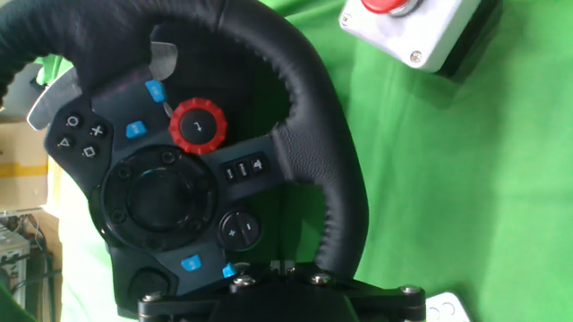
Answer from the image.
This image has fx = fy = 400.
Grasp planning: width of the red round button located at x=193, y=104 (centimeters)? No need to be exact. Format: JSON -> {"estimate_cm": 3}
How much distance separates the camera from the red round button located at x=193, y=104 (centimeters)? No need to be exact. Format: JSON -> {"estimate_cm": 25}
